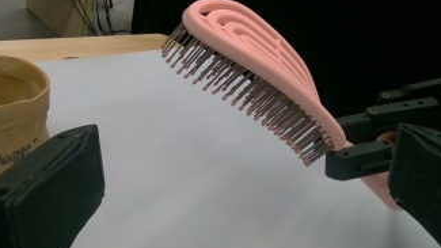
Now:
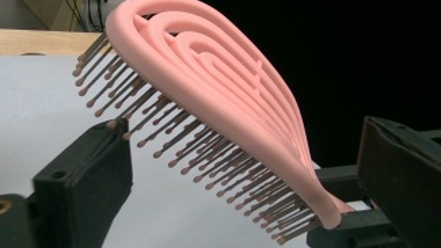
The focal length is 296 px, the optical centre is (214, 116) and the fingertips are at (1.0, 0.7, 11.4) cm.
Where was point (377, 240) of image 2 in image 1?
[378, 163]
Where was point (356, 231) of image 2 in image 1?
[362, 156]
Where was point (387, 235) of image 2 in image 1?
[384, 158]
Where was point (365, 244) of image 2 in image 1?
[369, 166]
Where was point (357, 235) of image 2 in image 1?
[363, 160]
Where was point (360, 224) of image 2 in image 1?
[365, 151]
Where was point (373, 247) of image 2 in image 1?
[375, 168]
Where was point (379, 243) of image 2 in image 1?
[379, 164]
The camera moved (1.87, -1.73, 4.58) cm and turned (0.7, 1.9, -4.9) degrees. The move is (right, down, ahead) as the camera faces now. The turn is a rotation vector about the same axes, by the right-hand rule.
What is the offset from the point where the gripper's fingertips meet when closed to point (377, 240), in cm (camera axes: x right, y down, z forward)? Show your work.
Match in image 1: (378, 163)
Lens distortion: small
Without the rotation = (378, 163) rotated by (-0.7, -1.9, 4.9) degrees = (361, 179)
Disparity in y = 179 - 240 = -61 px
Pixels from centre = 179 - 116 = 63 px
Depth = (focal length * move down - pixels from centre * move ahead) / disparity = (296 * (-1.73) - 63 * 4.58) / (-61) = (-512.08 - 288.54) / (-61) = -800.62 / (-61) = 13.1 cm
Right of the camera = (x - centre x) * depth / focal length = (377 - 214) * 13.1 / 296 = 7.2 cm
Down from the camera = (y - centre y) * depth / focal length = (240 - 116) * 13.1 / 296 = 5.5 cm
From the fingertips = (right, down, depth) - fingertips = (7.2, 5.5, 13.1) - (1.0, 0.7, 11.4) = (6.2, 4.8, 1.7) cm
Between the fingers? no
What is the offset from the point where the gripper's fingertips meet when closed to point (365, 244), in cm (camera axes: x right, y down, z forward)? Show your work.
Match in image 1: (369, 166)
Lens distortion: small
Without the rotation = (369, 166) rotated by (-0.7, -1.9, 4.9) degrees = (352, 181)
Disparity in y = 181 - 244 = -63 px
Pixels from centre = 181 - 116 = 65 px
Depth = (focal length * move down - pixels from centre * move ahead) / disparity = (296 * (-1.73) - 65 * 4.58) / (-63) = (-512.08 - 297.7) / (-63) = -809.78 / (-63) = 12.9 cm
Right of the camera = (x - centre x) * depth / focal length = (365 - 214) * 12.9 / 296 = 6.6 cm
Down from the camera = (y - centre y) * depth / focal length = (244 - 116) * 12.9 / 296 = 5.6 cm
From the fingertips = (right, down, depth) - fingertips = (6.6, 5.6, 12.9) - (1.0, 0.7, 11.4) = (5.6, 4.9, 1.5) cm
Between the fingers? no
